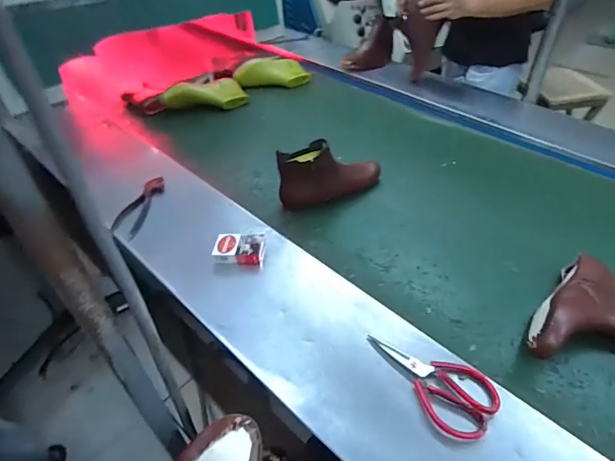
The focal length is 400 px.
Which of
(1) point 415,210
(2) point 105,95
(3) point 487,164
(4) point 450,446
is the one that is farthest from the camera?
(2) point 105,95

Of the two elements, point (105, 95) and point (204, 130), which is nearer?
point (204, 130)

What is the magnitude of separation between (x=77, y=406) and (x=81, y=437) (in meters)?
0.108

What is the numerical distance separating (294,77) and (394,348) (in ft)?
3.607

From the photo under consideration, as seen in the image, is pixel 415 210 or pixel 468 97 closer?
pixel 415 210

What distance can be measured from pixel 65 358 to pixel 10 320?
0.227 meters

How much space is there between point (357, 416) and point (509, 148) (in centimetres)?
88.8

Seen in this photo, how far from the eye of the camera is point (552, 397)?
0.567 m

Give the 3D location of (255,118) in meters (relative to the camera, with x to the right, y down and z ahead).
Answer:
(-0.159, -0.352, 1.273)

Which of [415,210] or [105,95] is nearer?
[415,210]

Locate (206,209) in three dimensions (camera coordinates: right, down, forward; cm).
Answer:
(-22.2, -4.7, 90.9)

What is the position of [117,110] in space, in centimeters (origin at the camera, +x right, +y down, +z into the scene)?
(-61.3, -39.0, 135.5)

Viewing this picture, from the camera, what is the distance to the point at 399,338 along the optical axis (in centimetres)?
62.6

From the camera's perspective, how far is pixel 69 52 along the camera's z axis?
135.8cm

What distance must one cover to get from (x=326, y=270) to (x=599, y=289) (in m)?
0.476

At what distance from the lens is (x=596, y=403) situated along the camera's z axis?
0.564 meters

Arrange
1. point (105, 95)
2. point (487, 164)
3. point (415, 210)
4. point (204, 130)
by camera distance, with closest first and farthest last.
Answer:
point (415, 210) → point (487, 164) → point (204, 130) → point (105, 95)

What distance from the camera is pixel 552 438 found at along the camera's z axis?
50.2 centimetres

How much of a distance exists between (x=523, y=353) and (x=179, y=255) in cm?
64.1

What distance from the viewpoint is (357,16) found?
73.12 inches

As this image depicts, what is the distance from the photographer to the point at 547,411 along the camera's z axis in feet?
1.803

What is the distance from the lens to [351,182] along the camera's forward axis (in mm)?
933

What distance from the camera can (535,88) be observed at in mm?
1225
